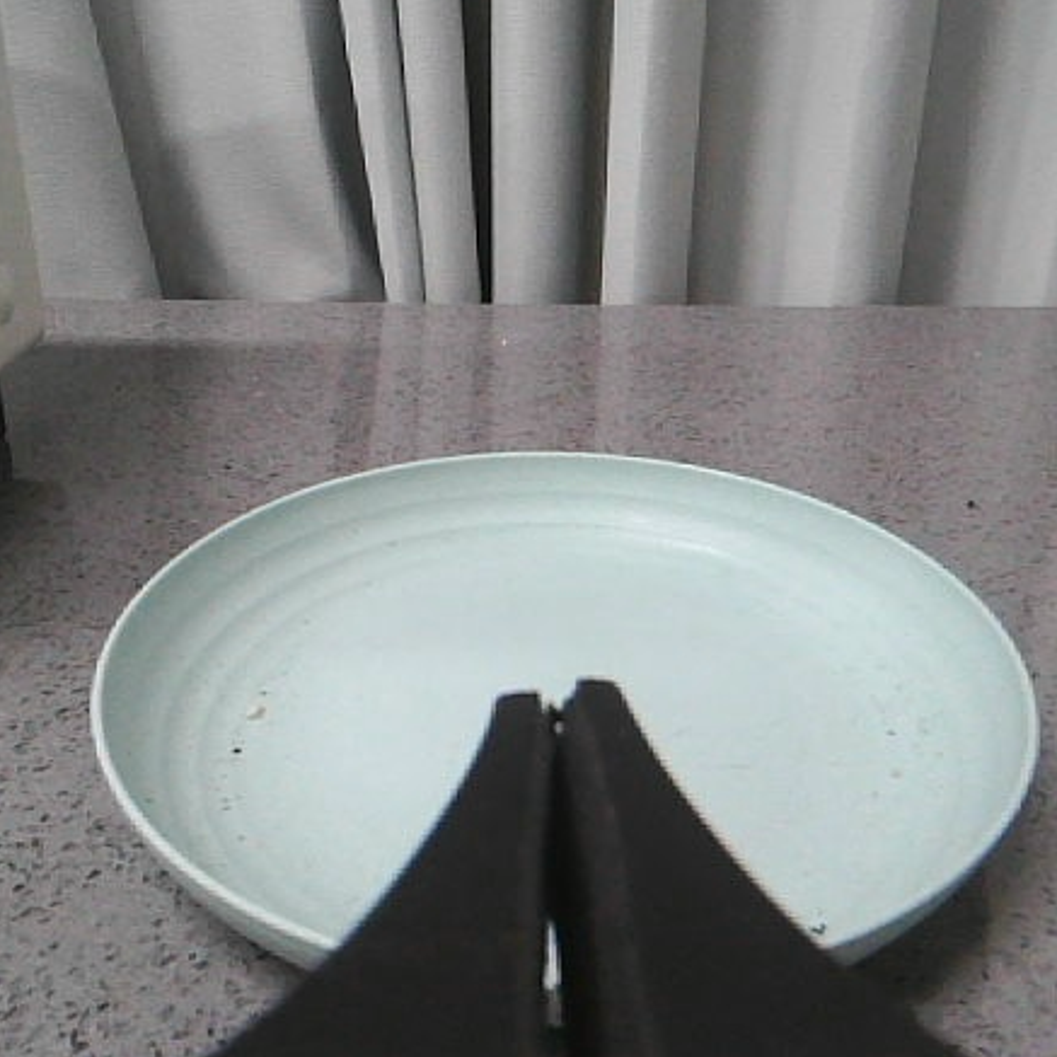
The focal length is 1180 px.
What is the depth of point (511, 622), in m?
0.315
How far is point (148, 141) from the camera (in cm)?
60.9
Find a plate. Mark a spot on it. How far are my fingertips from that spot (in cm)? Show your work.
Where the fingertips would meet: at (573, 777), depth ≈ 11.7 cm
Plate: at (301, 680), depth ≈ 29.0 cm
Forward = object depth − fingertip depth = 29.0 − 11.7 = 17.3 cm
Right of the fingertips ≈ -6.5 cm
Down from the fingertips ≈ 2.3 cm
Distance = √(forward² + right² + down²) = √(17.3² + (-6.5)² + 2.3²) = 18.6 cm
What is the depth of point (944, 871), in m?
0.220
